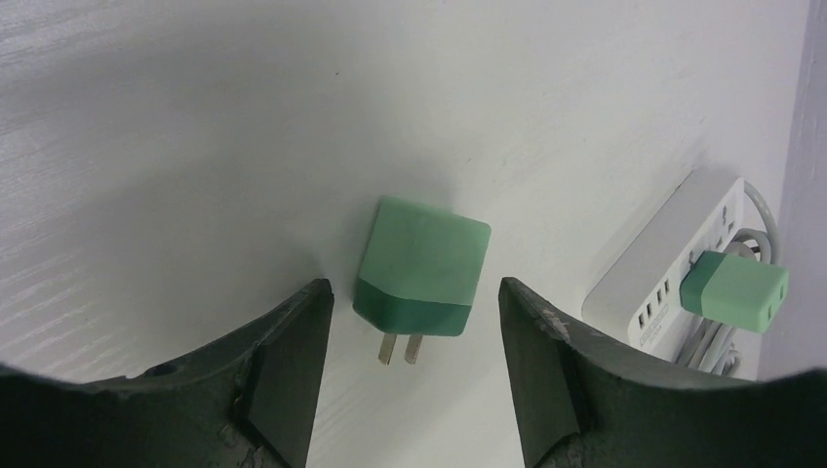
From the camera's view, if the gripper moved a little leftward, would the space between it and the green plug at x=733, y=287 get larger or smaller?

larger

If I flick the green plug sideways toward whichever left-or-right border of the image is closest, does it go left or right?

right

